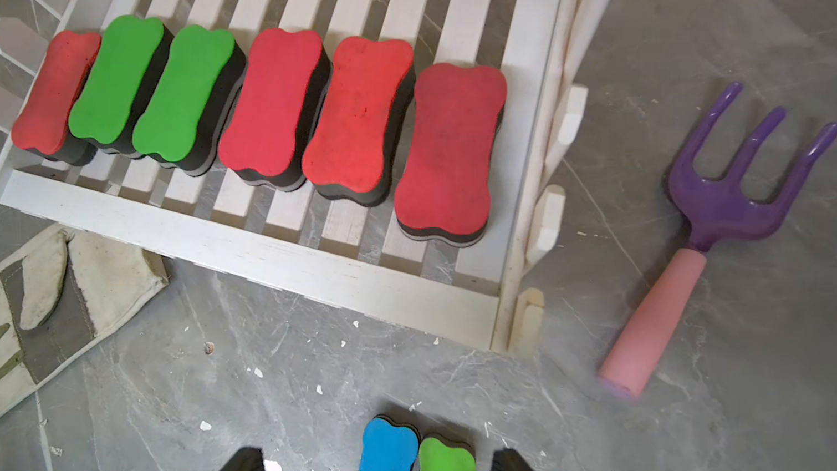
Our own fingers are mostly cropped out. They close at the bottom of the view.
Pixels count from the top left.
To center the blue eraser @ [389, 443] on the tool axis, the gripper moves 1 cm right and 14 cm down.
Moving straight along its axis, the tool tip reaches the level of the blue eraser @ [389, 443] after 12 cm.
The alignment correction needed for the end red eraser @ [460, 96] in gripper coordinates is 4 cm right and 7 cm up.
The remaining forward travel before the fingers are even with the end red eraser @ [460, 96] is 11 cm.
